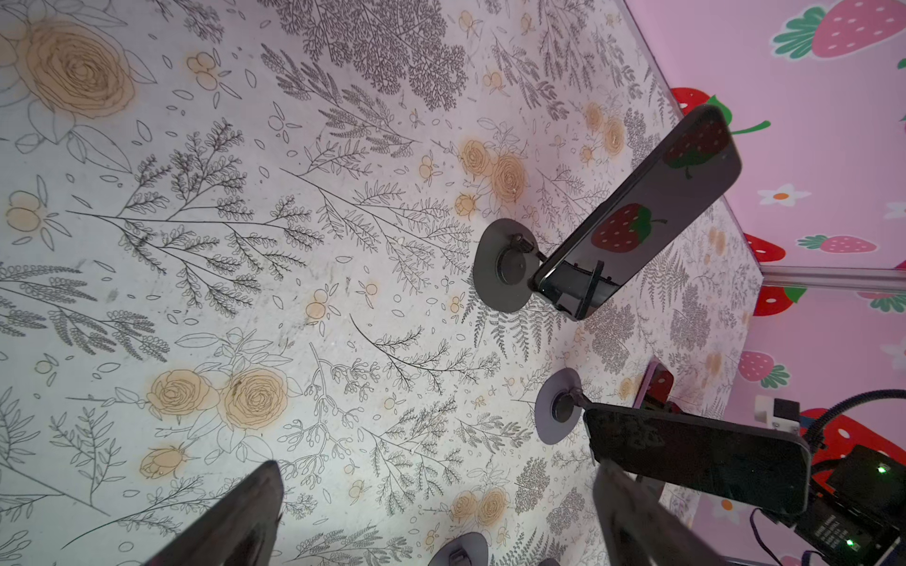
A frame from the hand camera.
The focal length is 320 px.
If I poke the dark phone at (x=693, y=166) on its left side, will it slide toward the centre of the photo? No
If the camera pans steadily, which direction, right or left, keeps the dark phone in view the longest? Right
